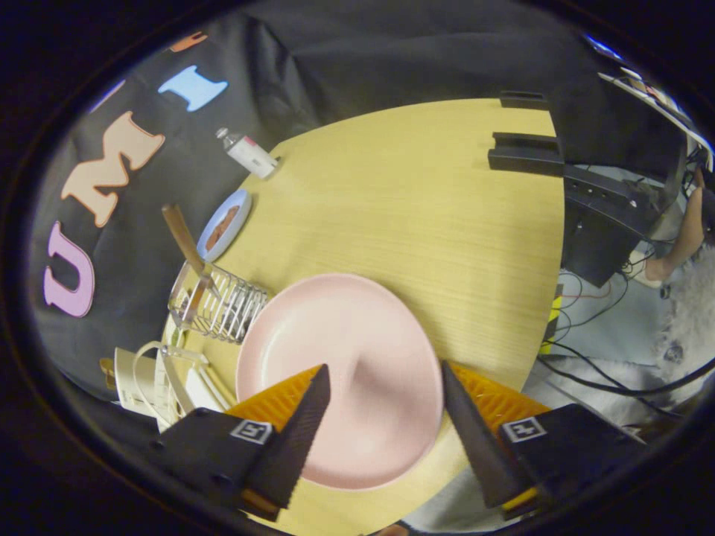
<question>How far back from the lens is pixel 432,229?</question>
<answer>196 millimeters</answer>
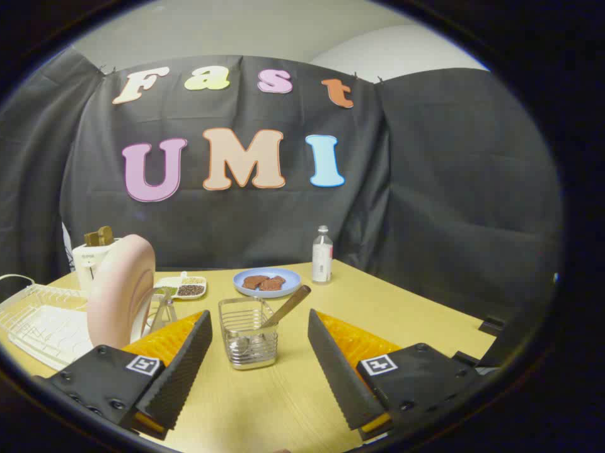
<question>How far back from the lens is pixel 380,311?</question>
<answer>441 millimeters</answer>
